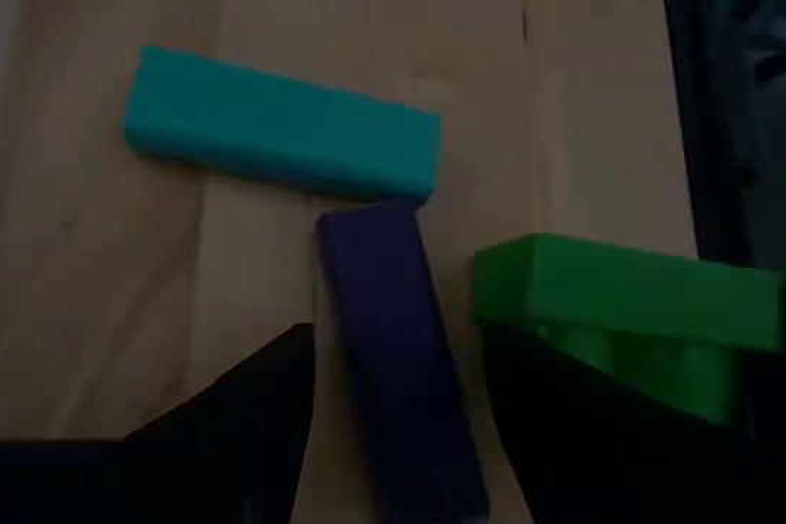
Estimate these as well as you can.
**Question:** Were the dark purple block at pixel <393, 370> swapped with the green block at pixel <620, 304>, would the dark purple block at pixel <393, 370> move toward the right side of the frame?
**Answer:** Yes.

**Question:** If the gripper were lined up over the green block at pixel <620, 304> but meant to reach the dark purple block at pixel <393, 370>, which way should it shift in the image, left or right?
**Answer:** Left.

**Question:** If the photo were rotated 90 degrees clockwise, which would be further left: the dark purple block at pixel <393, 370> or the cyan block at pixel <286, 124>?
**Answer:** The dark purple block.

**Question:** If a printer prints this photo starting from its top edge, which of the green block at pixel <620, 304> or the cyan block at pixel <286, 124> gets printed first?
**Answer:** The cyan block.

